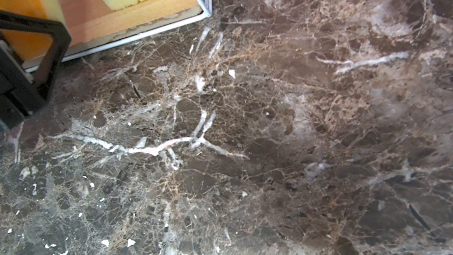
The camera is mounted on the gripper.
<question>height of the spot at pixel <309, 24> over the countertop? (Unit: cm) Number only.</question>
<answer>0.0</answer>
